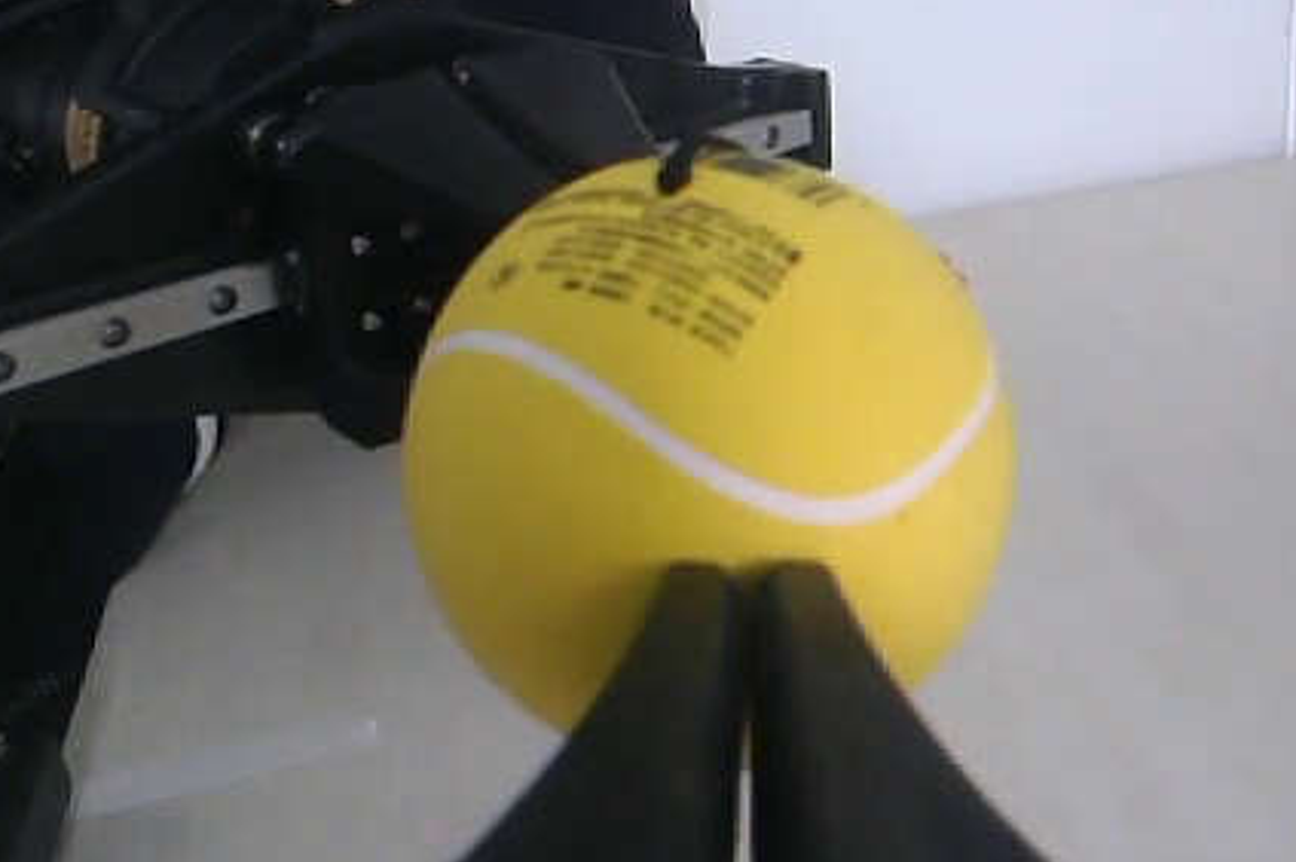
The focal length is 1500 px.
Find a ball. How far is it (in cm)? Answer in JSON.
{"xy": [729, 368], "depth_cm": 11.7}
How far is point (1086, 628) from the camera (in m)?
0.535
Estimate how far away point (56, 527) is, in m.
0.620
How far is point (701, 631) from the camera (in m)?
0.102
